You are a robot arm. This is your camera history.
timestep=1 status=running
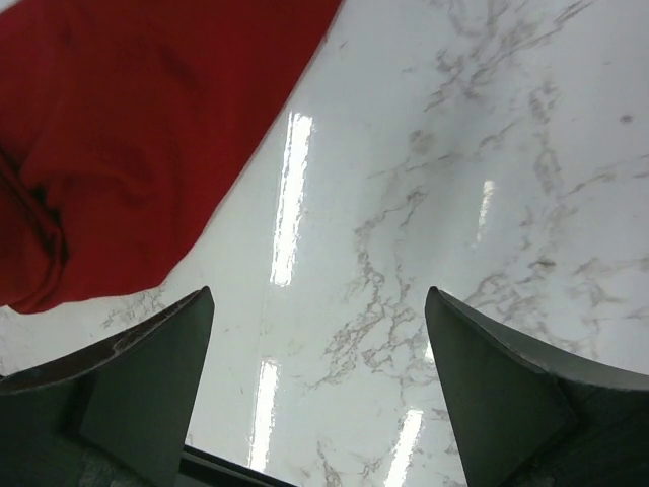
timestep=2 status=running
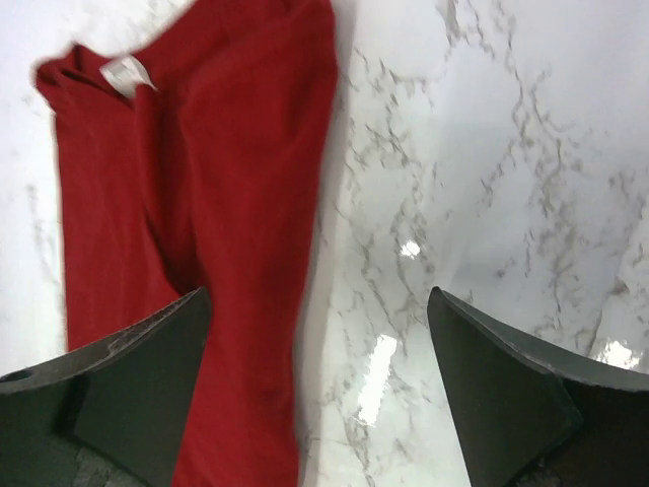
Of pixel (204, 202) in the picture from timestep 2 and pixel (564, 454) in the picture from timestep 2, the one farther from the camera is pixel (204, 202) in the picture from timestep 2.
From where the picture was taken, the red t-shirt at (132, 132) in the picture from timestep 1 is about 0.248 metres away.
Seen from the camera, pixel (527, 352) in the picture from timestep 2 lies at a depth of 0.086 metres.
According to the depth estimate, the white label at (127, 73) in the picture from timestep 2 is 0.225 metres from the camera.
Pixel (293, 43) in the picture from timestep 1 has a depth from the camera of 0.217 metres.
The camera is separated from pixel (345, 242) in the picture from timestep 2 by 0.181 metres.
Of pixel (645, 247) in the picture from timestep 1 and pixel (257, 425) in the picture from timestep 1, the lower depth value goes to pixel (645, 247) in the picture from timestep 1.
